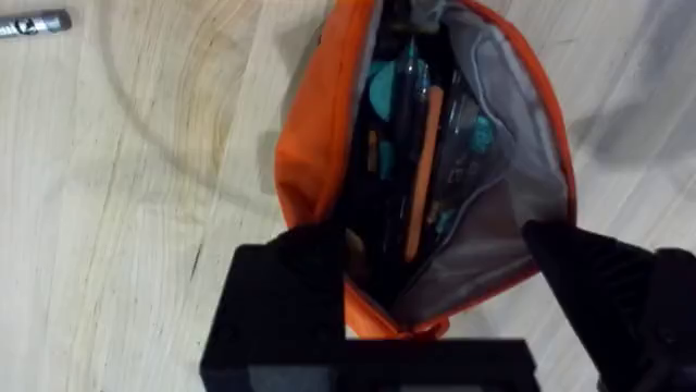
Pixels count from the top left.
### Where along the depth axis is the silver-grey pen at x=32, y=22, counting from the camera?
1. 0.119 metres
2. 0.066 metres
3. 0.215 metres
3.

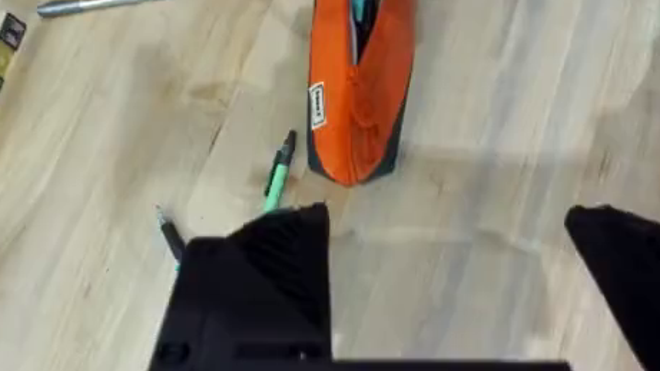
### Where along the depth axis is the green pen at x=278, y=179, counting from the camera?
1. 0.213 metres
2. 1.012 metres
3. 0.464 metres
3.

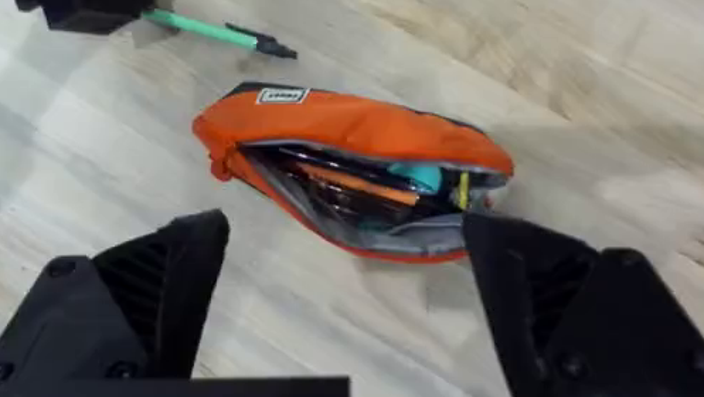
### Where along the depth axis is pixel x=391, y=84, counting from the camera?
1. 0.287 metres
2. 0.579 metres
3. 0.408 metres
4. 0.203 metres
3.

